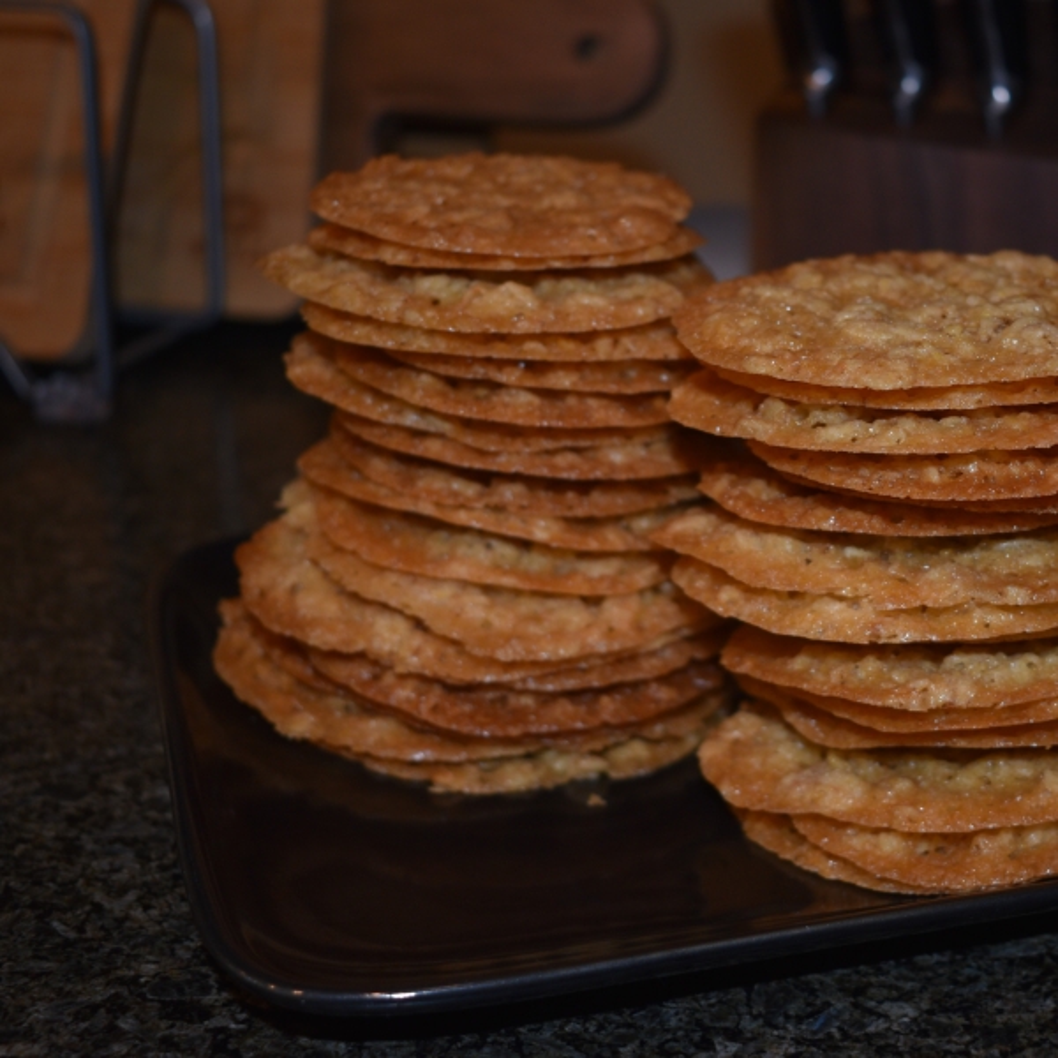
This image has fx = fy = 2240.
**size check: the stack of cookie on plate at (485, 484) or the thin crispy cookie at (505, 205), which wins?**
The stack of cookie on plate

**What's the distance between the stack of cookie on plate at (485, 484) and the thin crispy cookie at (505, 205)?**
About 0.058 m

